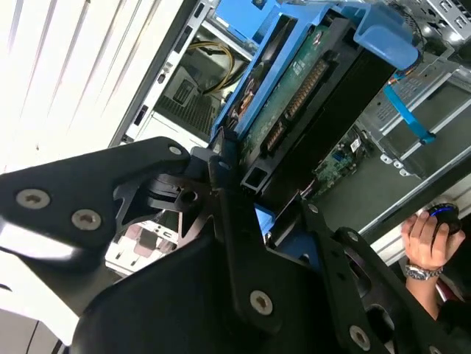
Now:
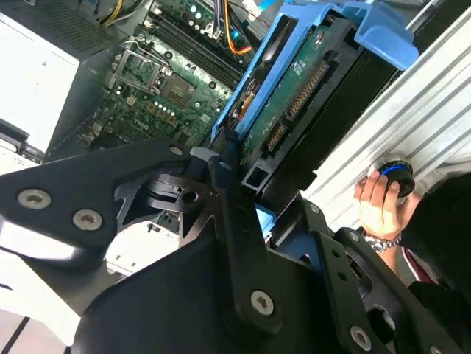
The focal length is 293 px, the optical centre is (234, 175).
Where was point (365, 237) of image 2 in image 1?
[409, 265]
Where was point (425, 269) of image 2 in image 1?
[448, 285]
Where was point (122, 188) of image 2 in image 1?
on the gripper
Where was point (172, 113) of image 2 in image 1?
hidden
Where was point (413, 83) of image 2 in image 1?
hidden
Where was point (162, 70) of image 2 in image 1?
hidden
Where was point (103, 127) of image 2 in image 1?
hidden
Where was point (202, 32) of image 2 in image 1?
hidden
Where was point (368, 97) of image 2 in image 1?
on the gripper
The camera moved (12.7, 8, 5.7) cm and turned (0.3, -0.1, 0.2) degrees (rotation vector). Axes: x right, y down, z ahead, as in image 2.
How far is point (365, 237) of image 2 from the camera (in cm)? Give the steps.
Match in image 1: (409, 265)
Lens distortion: small
With the camera's turn undone = (409, 265) rotated by (-0.3, 0.1, -0.2) degrees = (410, 266)
Parallax in x = 410 - 365 = 45 px
Pixels from centre = 410 - 234 = 176 px
Depth = (focal length * move right - pixels from centre * move ahead) / parallax = (293 * 12.7 - 176 * 5.7) / 45 = (3721.1 - 1003.2) / 45 = 2717.9 / 45 = 60.4 cm
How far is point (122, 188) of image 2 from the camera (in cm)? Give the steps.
Match in image 1: it moves with the camera, so can't triangulate
Depth ~ 8.7 cm
